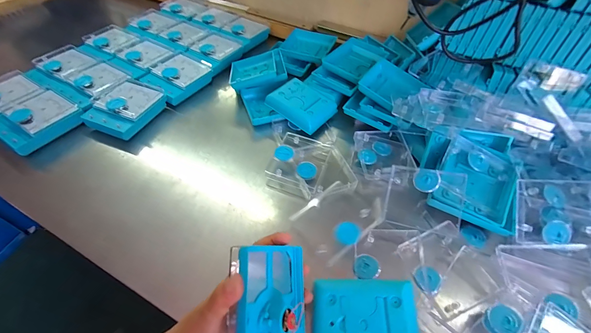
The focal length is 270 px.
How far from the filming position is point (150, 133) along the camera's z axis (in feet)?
1.720

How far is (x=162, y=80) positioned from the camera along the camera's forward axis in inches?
21.38

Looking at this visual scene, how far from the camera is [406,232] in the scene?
371 millimetres

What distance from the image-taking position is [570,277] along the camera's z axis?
1.174 ft

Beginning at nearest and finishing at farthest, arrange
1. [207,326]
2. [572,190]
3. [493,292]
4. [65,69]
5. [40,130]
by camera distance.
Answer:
[207,326] < [493,292] < [572,190] < [40,130] < [65,69]

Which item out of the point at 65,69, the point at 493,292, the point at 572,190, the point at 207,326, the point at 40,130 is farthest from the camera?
the point at 65,69

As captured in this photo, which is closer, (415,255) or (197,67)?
(415,255)

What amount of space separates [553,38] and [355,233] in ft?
1.477

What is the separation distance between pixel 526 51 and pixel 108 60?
2.640 feet

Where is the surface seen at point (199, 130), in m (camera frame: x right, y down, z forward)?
(-0.186, -0.069, 0.527)

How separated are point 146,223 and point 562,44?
0.705 metres

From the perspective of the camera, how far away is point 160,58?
0.582m

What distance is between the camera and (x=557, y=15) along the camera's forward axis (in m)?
0.424

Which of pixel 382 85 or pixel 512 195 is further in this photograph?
pixel 382 85

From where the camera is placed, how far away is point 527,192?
379mm

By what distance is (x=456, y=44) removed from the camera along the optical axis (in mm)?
401

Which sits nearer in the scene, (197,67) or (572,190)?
(572,190)

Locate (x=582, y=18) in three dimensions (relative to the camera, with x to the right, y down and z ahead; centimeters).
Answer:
(43.2, -22.2, 41.2)

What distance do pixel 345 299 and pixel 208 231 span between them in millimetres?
205

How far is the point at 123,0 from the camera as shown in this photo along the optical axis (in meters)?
0.942

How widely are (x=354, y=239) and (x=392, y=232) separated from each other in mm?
55

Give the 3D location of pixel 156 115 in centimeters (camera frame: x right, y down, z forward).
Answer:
(-26.7, -9.8, 52.5)

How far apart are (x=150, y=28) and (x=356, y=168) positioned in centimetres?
60.4
